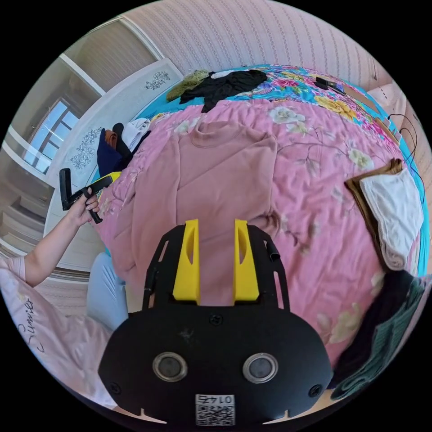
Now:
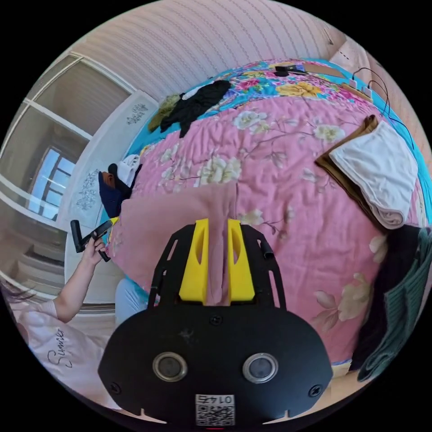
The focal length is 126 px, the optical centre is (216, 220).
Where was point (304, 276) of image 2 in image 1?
[314, 296]
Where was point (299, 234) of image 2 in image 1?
[320, 252]
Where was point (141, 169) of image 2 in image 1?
[149, 136]
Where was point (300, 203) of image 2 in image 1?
[326, 221]
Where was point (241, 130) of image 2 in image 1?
[277, 124]
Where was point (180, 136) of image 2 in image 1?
[203, 111]
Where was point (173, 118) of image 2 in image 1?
[198, 92]
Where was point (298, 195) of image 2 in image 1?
[325, 212]
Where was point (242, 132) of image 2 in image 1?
[277, 126]
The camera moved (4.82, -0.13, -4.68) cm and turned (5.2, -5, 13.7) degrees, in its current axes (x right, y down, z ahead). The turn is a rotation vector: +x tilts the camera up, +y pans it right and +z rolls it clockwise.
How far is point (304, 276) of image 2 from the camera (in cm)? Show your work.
Same point in image 1: (314, 296)
Lens distortion: too large to triangulate
Estimated depth ≈ 16.4 cm
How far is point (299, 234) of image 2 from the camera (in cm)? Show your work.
Same point in image 1: (320, 252)
Lens distortion: too large to triangulate
Estimated depth ≈ 18.6 cm
